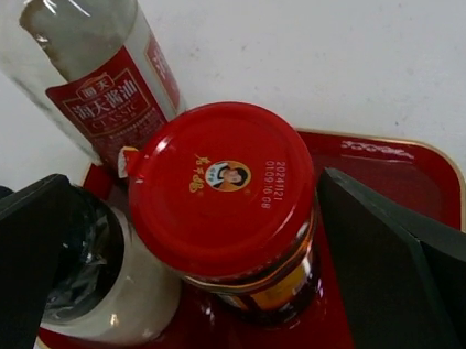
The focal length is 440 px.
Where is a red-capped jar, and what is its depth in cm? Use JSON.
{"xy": [228, 171], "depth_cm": 15.0}
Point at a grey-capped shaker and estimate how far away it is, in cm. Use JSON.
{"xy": [112, 281], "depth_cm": 19.2}
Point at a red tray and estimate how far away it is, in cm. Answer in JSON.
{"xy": [426, 160], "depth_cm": 26.3}
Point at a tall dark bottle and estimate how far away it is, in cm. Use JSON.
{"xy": [74, 66], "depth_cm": 16.4}
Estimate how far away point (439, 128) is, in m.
0.29
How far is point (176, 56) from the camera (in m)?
0.37
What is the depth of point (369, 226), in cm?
10.2
